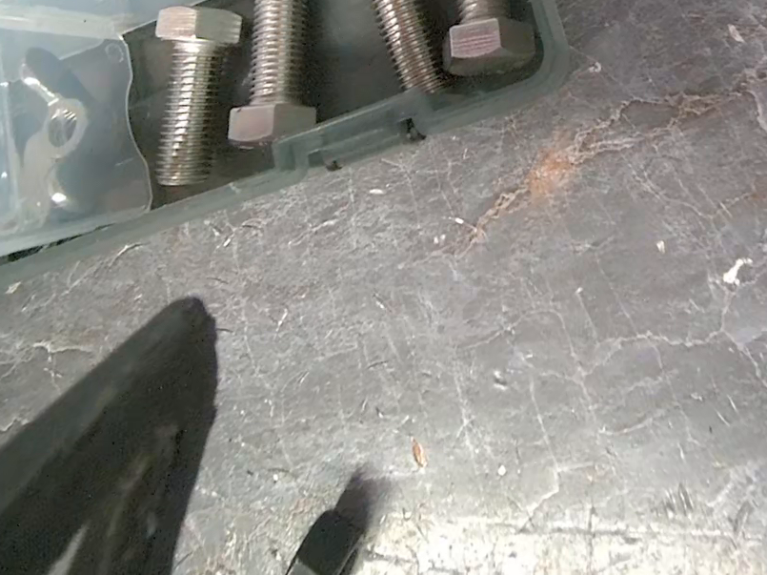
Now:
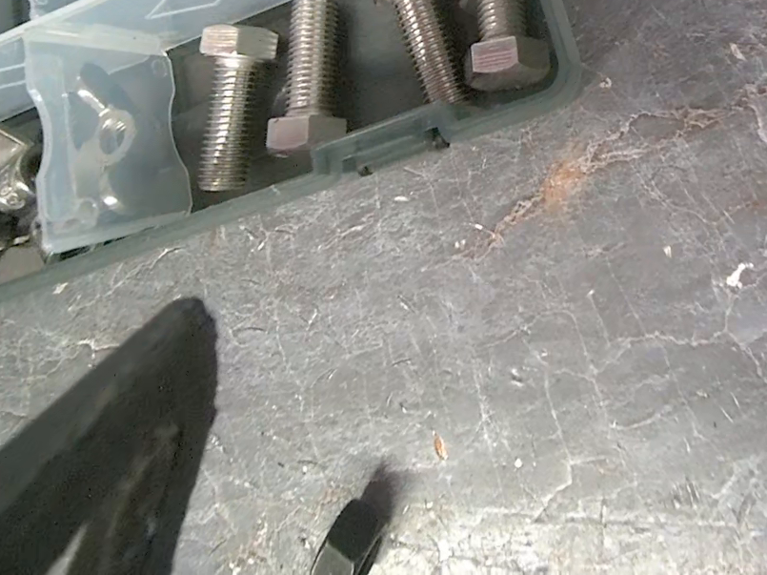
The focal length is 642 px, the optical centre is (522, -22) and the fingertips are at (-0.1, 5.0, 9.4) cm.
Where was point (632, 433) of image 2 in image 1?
[622, 438]
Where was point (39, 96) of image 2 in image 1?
out of view
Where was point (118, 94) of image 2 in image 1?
[70, 82]
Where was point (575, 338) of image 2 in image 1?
[561, 338]
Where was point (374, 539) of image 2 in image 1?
[349, 551]
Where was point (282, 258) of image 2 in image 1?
[250, 255]
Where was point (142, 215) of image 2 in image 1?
[96, 213]
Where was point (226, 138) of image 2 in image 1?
[186, 129]
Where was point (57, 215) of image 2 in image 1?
out of view
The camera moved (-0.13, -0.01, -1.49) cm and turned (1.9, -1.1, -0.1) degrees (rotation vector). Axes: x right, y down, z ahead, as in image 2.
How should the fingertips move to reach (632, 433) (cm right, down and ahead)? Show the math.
In image 1: (622, 438)
Lens distortion: small
With the camera's turn undone = (622, 438) rotated by (-1.9, 1.1, 0.1) degrees = (636, 473)
Shift in y = 473 - 433 = 40 px
Pixels from centre = 473 - (-22) = 495 px
Depth = (focal length × move down - pixels from centre × move ahead) / shift = (642 × (-0.01) - 495 × (-1.49)) / 40 = (-6.42 - (-737.55)) / 40 = 731.13 / 40 = 18.3 cm
Right of the camera ≈ 3.1 cm
Down from the camera ≈ 12.2 cm
Offset = (right, down, depth) - fingertips = (3.1, 12.2, 18.3) - (-0.1, 5.0, 9.4) = (3.2, 7.2, 8.9) cm
Between the fingers? no
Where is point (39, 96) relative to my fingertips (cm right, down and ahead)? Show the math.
In image 1: out of view, so can't triangulate
Depth by eye ≈ 18.2 cm
Right of the camera ≈ -13.7 cm
Down from the camera ≈ 3.1 cm
Offset = (right, down, depth) - fingertips = (-13.7, 3.1, 18.2) - (-0.1, 5.0, 9.4) = (-13.6, -1.9, 8.8) cm
Between the fingers? no
